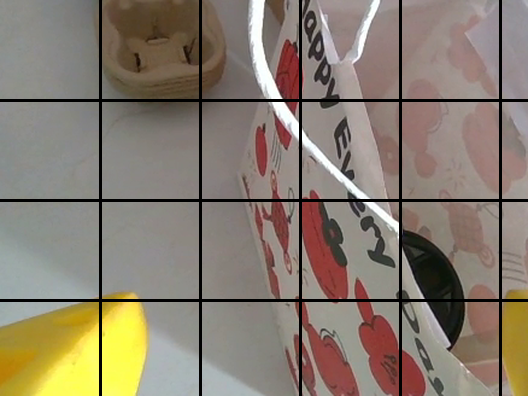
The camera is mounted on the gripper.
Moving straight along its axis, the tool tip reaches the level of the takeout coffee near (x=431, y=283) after 162 millimeters.
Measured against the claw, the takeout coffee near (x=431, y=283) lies right.
